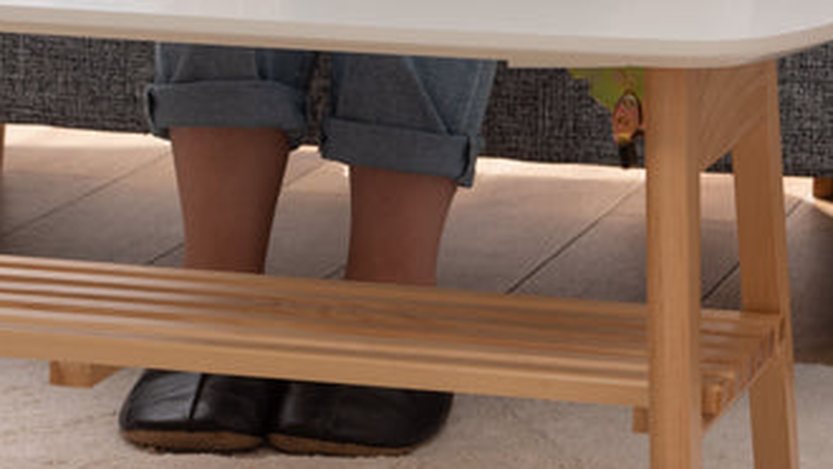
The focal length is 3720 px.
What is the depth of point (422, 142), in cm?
308.9
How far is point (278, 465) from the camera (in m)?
3.045
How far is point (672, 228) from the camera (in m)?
2.646
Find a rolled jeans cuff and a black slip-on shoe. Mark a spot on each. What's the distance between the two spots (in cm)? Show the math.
Rolled jeans cuff: pixel (225, 107), depth ≈ 314.2 cm
Black slip-on shoe: pixel (357, 419), depth ≈ 307.4 cm
Difference in the image plane ≈ 27.8 cm
Depth difference = 314.2 - 307.4 = 6.8 cm
Total distance = √(difference in the image plane² + depth difference²) = √(27.8² + 6.8²) = 28.6 cm
